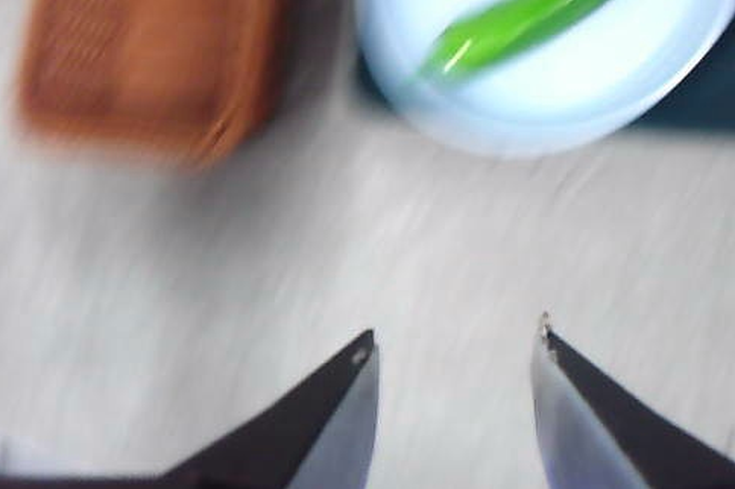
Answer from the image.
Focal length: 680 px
Q1. distance left right from fingers to the plate @ (688,66)? No need to be exact.
A1. 10 centimetres right.

